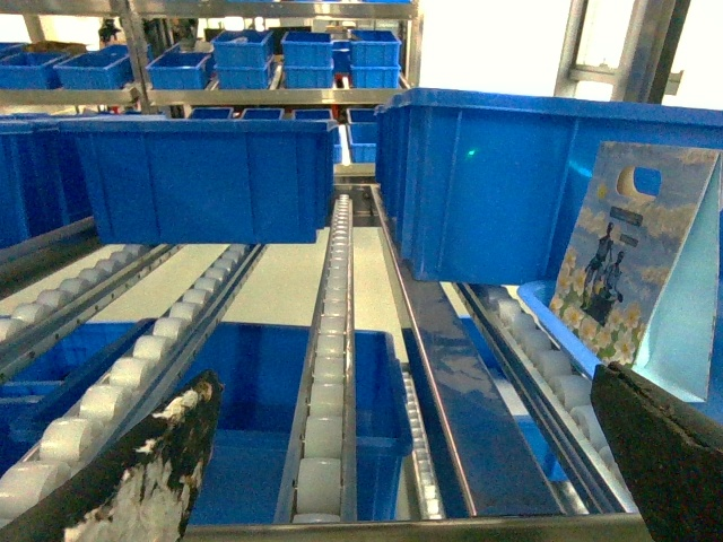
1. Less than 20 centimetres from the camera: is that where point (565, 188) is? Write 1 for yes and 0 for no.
0
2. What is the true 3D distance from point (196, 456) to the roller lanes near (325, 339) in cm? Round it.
31 centimetres.
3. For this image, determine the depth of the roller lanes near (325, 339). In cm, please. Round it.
39 centimetres.
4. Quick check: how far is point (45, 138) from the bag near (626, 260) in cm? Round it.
71 centimetres.
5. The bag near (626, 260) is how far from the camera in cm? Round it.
30 centimetres.
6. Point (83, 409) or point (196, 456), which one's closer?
Point (196, 456).
